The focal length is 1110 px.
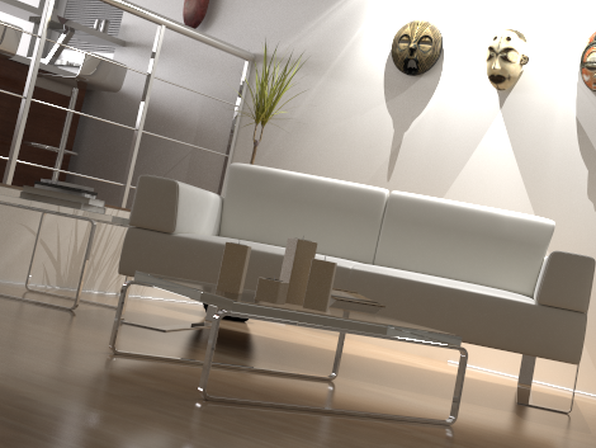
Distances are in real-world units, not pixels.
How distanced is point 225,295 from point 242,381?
427mm

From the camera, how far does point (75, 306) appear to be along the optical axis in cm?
458

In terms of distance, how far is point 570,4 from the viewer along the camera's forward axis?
17.8 ft

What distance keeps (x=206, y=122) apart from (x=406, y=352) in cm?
197

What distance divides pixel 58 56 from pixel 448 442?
4934 millimetres

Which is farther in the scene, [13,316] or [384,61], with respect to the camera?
[384,61]

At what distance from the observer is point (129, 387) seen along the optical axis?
9.18ft

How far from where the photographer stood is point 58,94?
23.4ft

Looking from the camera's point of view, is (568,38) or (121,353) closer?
(121,353)

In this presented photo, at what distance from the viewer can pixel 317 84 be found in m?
6.30

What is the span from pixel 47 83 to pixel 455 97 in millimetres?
2533

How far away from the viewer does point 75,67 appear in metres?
7.50

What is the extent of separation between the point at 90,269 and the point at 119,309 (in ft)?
8.14

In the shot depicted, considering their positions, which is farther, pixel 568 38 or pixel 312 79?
pixel 312 79

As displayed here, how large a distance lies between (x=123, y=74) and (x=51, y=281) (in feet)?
5.28

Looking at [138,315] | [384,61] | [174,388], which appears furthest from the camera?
[384,61]

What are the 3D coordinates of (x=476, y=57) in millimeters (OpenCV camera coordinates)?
(932, -868, 5715)

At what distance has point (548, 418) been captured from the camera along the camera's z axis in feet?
12.6

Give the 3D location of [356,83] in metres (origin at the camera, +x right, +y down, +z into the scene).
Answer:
(0.33, -0.78, 6.14)

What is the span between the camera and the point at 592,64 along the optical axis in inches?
207

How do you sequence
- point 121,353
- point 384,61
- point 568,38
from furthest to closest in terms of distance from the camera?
1. point 384,61
2. point 568,38
3. point 121,353

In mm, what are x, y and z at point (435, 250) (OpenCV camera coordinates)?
(585, 112, 4721)

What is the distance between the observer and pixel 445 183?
5.73m
